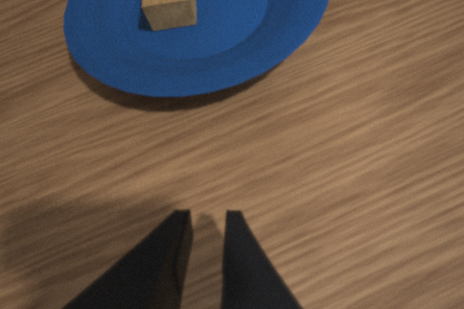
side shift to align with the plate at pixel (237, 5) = Right 0.8 cm.
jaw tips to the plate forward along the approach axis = 10.9 cm.
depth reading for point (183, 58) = 13.2 cm.
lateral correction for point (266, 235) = Right 2.0 cm.
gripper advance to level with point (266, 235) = 0.8 cm.
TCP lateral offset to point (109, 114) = Left 5.6 cm.
